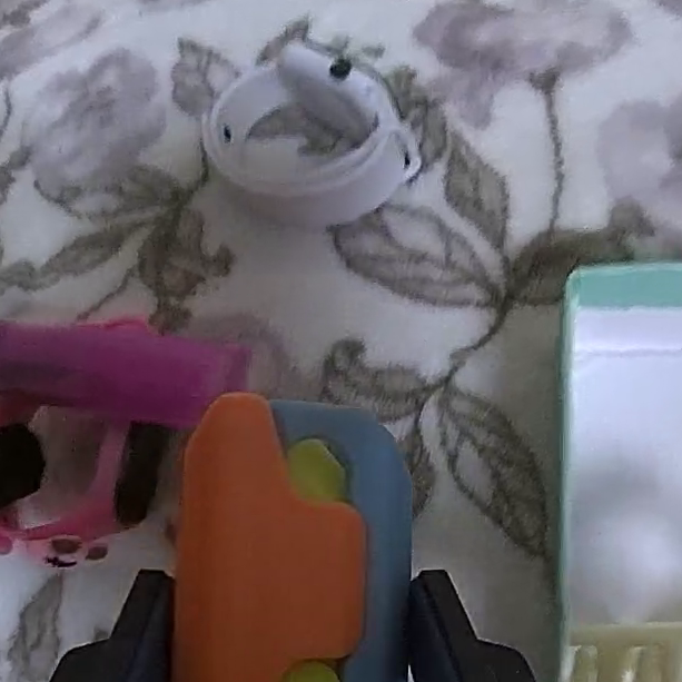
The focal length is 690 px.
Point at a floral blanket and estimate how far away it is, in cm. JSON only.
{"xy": [633, 58], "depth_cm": 17.4}
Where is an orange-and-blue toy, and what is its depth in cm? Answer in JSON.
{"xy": [293, 575], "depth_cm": 10.3}
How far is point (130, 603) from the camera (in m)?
0.105
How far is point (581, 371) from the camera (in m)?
0.147
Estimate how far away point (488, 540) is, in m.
0.145
